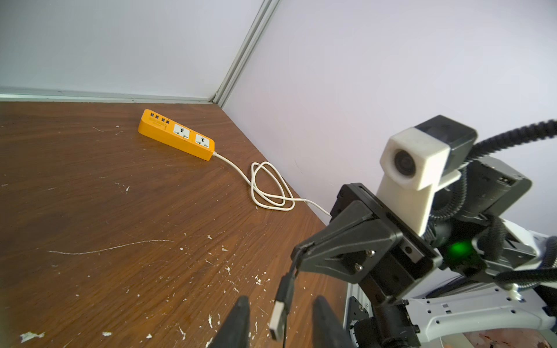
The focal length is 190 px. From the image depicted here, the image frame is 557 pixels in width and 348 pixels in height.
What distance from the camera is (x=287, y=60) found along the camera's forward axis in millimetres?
605

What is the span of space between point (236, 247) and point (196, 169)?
0.656ft

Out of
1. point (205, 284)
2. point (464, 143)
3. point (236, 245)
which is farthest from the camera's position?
point (236, 245)

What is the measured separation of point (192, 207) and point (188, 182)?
0.06 m

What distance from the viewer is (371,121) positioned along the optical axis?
561 millimetres

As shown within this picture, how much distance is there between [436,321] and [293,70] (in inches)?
26.64

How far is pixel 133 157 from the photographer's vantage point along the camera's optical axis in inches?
14.99

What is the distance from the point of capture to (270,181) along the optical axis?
64.2 centimetres

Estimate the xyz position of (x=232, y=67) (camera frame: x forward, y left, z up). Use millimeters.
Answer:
(664, 157, 385)

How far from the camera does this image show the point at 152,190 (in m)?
0.36

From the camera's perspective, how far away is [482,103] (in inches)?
17.96

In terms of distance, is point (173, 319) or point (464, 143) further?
point (173, 319)

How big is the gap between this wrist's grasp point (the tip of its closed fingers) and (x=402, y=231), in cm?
13.6

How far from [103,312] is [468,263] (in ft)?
1.41

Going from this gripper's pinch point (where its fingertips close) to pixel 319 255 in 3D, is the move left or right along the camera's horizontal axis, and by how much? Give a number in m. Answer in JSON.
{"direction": "right", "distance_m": 0.031}

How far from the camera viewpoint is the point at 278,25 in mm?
586

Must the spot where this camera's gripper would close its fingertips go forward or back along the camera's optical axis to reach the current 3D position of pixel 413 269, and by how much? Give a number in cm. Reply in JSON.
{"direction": "forward", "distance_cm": 7.2}

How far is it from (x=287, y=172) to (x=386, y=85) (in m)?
0.38

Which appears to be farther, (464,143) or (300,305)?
(300,305)

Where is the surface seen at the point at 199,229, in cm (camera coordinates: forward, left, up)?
(37.9, 15.3, -7.4)

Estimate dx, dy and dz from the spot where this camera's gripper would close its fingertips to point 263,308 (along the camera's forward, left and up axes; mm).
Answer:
(273, 30, -159)

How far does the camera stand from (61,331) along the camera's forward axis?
207mm

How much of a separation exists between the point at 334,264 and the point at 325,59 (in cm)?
57.5

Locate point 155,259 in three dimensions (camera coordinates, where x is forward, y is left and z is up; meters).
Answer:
(0.301, 0.190, -0.102)

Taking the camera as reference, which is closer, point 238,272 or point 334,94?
point 238,272

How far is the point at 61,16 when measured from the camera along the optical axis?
11.70 inches

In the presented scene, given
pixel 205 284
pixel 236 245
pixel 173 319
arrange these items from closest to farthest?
pixel 173 319, pixel 205 284, pixel 236 245
